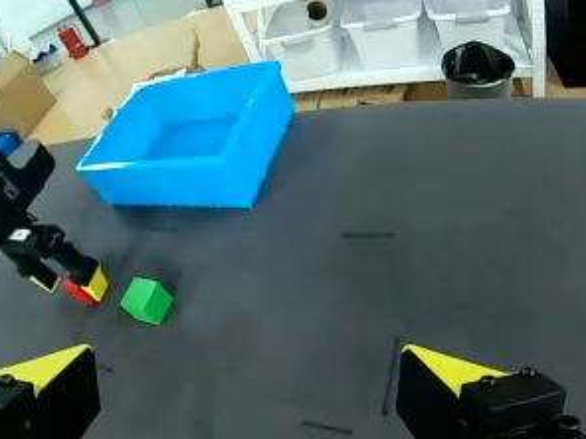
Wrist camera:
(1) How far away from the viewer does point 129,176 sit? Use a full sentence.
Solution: The image puts point 129,176 at a depth of 43.1 centimeters.
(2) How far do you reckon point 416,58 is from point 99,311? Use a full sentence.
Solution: The Euclidean distance from point 416,58 to point 99,311 measures 140.3 centimeters.
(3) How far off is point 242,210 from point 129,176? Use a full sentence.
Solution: The estimated distance from point 242,210 to point 129,176 is 13.3 centimeters.
